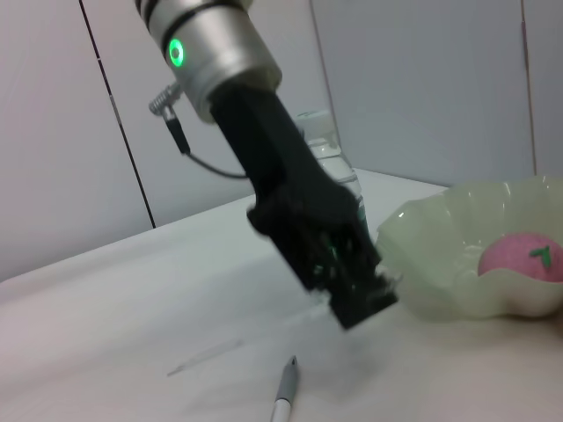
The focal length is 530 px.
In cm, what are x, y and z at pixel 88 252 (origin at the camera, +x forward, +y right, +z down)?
(80.8, -30.0, 6.1)

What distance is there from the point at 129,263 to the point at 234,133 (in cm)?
45.3

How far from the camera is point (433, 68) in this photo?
69.0cm

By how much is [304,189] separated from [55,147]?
2.032ft

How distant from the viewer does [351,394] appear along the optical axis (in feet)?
1.229

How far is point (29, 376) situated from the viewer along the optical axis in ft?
1.624

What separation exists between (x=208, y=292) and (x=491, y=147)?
1.244 ft

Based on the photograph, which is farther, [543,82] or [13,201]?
[13,201]

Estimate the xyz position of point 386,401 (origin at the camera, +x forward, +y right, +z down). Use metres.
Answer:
(0.360, 0.066, 0.127)

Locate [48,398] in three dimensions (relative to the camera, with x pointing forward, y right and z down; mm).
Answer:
(452, -201, 157)

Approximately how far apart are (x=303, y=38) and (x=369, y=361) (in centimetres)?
64.1

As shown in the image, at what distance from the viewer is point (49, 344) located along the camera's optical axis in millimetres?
549

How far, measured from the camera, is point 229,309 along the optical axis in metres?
0.535

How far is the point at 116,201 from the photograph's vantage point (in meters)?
0.861

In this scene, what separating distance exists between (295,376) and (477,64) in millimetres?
429

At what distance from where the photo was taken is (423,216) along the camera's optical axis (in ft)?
1.738

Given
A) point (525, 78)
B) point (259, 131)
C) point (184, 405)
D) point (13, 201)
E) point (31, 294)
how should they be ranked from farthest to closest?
point (13, 201) > point (31, 294) > point (525, 78) > point (184, 405) > point (259, 131)

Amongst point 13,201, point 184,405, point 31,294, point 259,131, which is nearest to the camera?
point 259,131

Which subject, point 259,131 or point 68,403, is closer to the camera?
point 259,131

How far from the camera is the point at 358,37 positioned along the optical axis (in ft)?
2.642

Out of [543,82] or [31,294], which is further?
[31,294]

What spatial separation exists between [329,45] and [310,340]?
1.895 feet

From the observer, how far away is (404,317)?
454 millimetres
